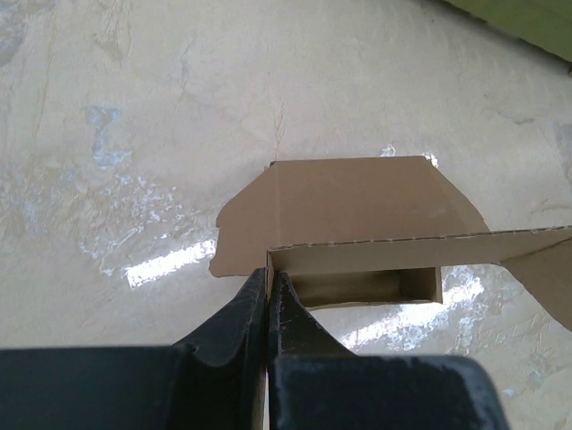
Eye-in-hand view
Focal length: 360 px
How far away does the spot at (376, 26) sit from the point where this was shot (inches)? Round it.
12 in.
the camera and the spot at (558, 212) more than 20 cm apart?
Yes.
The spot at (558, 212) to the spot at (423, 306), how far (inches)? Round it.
6 in.
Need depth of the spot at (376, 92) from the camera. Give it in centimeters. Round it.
31 cm.
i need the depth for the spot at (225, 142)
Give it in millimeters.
304 mm.
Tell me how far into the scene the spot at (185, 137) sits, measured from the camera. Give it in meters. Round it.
0.30 m.
